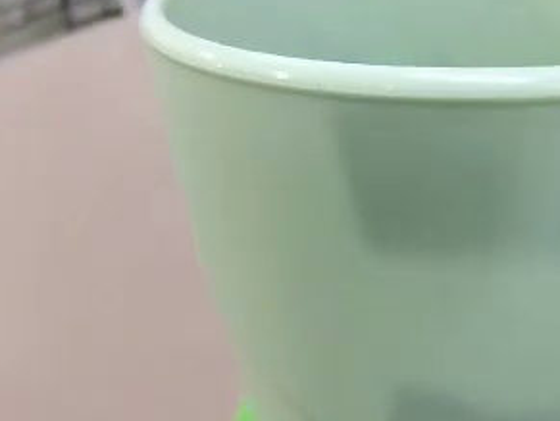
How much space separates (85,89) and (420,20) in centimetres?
48.0

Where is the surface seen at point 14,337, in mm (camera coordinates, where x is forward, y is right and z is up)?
(366, -147, -70)

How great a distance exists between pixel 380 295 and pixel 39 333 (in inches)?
13.27

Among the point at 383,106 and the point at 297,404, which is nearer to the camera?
the point at 383,106

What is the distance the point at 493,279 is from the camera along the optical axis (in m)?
0.060

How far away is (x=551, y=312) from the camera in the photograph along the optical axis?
0.206 feet

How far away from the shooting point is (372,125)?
54 mm

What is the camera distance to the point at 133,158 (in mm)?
470

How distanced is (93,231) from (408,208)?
38.4 centimetres

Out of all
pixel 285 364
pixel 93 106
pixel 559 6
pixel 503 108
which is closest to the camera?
pixel 503 108

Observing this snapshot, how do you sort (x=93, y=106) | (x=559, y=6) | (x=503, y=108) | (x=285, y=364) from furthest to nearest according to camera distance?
(x=93, y=106), (x=559, y=6), (x=285, y=364), (x=503, y=108)

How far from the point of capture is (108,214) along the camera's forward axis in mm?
430

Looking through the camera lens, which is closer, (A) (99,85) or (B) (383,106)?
(B) (383,106)

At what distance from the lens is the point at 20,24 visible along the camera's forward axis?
9.194 ft

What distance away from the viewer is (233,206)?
0.070 metres

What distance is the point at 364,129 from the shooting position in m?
0.055

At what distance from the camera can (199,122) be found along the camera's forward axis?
0.220 ft

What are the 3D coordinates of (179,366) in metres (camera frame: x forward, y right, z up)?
(0.337, -0.050, -0.075)

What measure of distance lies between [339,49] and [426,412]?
63 mm

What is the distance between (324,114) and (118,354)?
31.4 cm

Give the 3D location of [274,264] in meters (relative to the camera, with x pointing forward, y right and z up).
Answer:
(0.070, -0.001, -0.005)

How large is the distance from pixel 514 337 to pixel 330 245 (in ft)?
0.066
